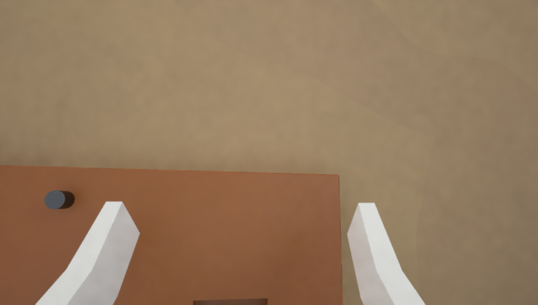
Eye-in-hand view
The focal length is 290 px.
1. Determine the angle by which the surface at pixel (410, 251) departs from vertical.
Around 90°.
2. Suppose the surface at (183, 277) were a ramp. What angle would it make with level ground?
Around 0°.
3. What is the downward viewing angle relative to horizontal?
Around 77°.
